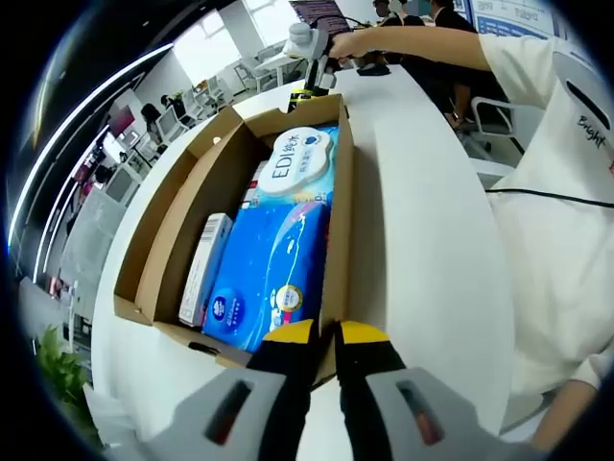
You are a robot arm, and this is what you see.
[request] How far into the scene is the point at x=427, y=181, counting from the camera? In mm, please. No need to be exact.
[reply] 221
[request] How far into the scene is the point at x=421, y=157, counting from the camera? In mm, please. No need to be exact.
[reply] 243
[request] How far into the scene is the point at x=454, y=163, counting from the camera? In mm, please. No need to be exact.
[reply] 223
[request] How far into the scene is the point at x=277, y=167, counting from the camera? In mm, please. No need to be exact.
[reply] 204
